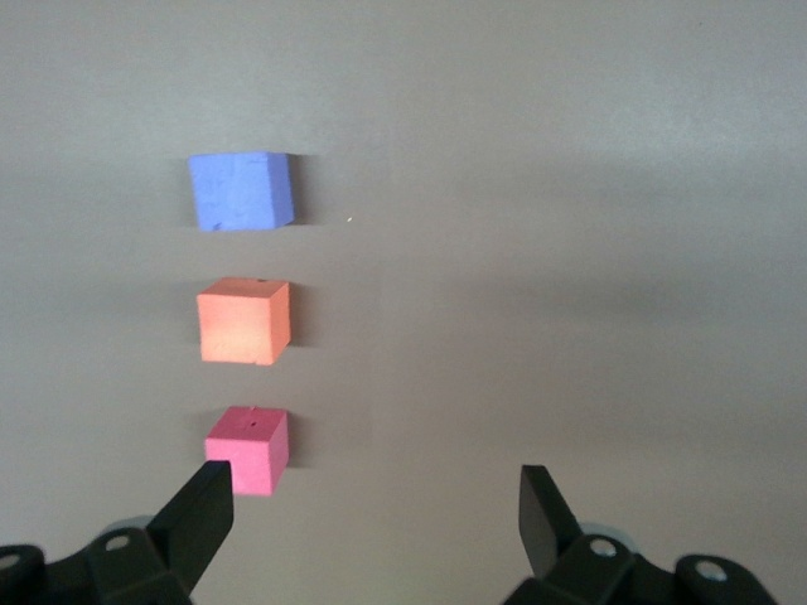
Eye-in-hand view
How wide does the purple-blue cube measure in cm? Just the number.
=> 7.7
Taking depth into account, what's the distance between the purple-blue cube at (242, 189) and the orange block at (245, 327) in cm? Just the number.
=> 11.3
